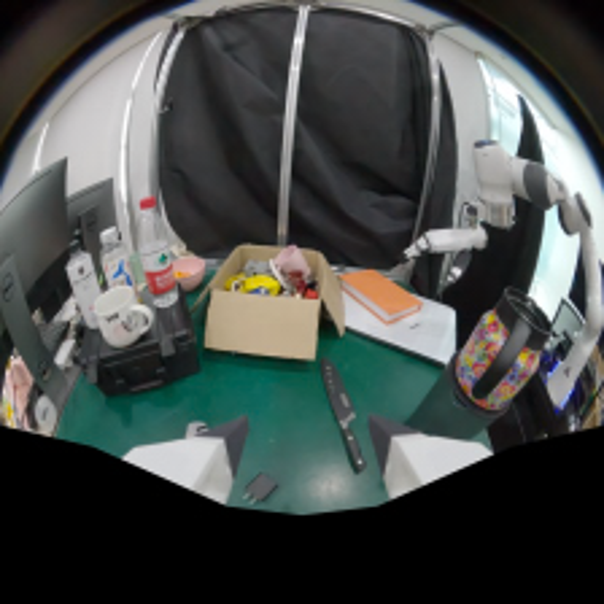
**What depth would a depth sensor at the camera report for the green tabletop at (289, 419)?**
about 39.2 centimeters

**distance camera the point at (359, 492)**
about 27.7 centimeters

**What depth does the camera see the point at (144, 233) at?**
about 33.3 centimeters

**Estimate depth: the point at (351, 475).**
about 30.3 centimeters

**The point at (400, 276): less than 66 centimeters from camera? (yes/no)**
no

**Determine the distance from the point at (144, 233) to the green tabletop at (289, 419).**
about 42.5 centimeters

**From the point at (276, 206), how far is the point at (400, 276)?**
about 53.0 centimeters

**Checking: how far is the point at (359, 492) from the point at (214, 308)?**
about 45.2 centimeters

